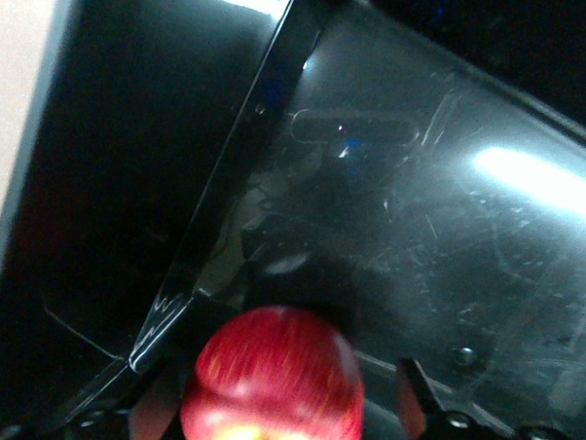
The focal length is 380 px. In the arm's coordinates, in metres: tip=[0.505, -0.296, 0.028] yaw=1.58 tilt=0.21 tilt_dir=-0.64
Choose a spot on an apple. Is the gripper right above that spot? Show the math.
Apple: at (274, 399)
Spot straight below the gripper: (287, 380)
Error right in the image ≈ 0.004 m
Error up in the image ≈ 0.020 m, after correcting for the viewing angle (in raw pixels, the point is below the landing spot)
Image right, in the arm's axes = (cos(yaw), sin(yaw)) = (cos(1.58), sin(1.58)) = (-0.009, 1.000)
Image up, in the arm's axes = (-sin(yaw), cos(yaw)) = (-1.000, -0.009)
Move = error right · image right + error up · image up = 0.004 · (-0.009, 1.000) + 0.020 · (-1.000, -0.009) = (-0.020, 0.004) m
New position = tip + move = (0.505, -0.296) + (-0.020, 0.004) = (0.485, -0.292) m
Length of the move = √((-0.020)² + 0.004²) = 0.02040 m
Lined up (within 0.02 m)? 0.02040 ≥ 0.02, so no
